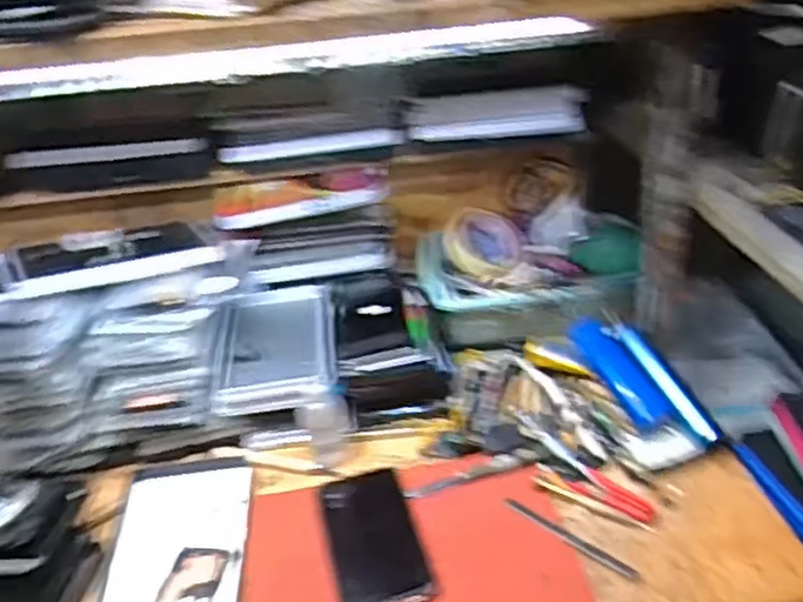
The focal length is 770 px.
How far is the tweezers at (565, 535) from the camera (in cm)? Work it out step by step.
Edge pixels: (507, 502), (639, 579)
Real span parallel to the image plane ≈ 12.3 cm
Span in pixels = sqrt((639 - 507)^2 + (579 - 502)^2) = 153 px
Distance from the camera = focal length * real span / span in pixels = 770 * 12.3 / 153 = 61.9 cm
